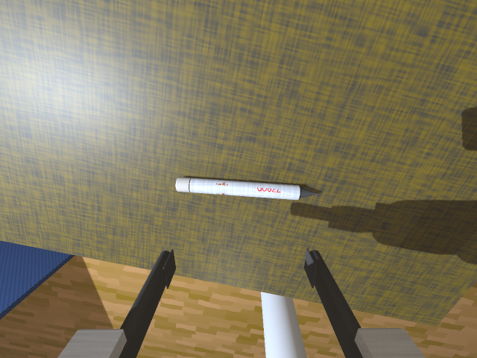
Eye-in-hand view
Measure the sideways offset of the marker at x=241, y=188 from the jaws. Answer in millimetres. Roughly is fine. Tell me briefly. From here, 2 mm right.
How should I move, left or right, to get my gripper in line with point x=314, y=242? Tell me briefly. For point x=314, y=242, it's right.
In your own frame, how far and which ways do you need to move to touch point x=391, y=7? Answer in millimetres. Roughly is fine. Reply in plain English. To get to point x=391, y=7: 121 mm right, 165 mm up and 94 mm forward.
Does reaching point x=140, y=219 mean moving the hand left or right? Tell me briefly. It's left for point x=140, y=219.
